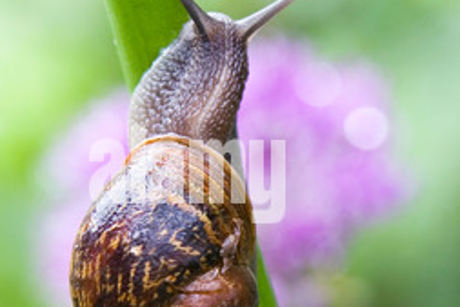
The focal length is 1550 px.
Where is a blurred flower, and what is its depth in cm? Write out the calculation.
Position in the image: (315, 169)
Edges: (50, 202), (391, 151)
Size in pixels = √((391 − 50)² + (202 − 151)²) = 345 px
Physical size ≈ 7.7 cm
Distance from the camera = focal length × physical size / size in pixels = 1550 × 7.7 / 345 = 34.6 cm
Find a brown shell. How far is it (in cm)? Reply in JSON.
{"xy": [157, 247], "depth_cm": 20.0}
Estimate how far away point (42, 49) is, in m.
0.46
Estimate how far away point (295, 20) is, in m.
0.46
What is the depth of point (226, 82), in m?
0.23
